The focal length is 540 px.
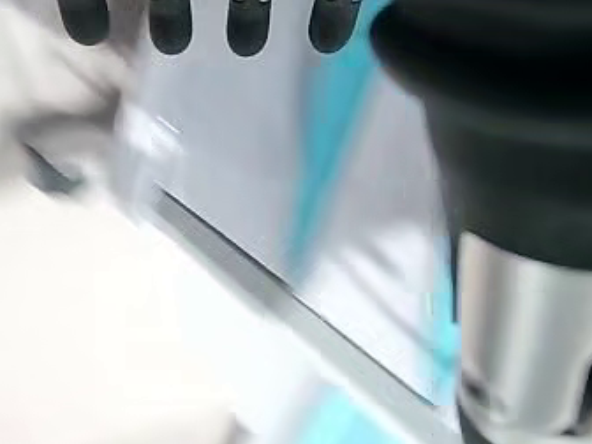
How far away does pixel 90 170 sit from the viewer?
59.5cm

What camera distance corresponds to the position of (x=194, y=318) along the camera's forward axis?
0.598 metres

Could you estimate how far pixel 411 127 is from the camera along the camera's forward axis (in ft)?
1.125

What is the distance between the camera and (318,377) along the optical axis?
1.554 ft
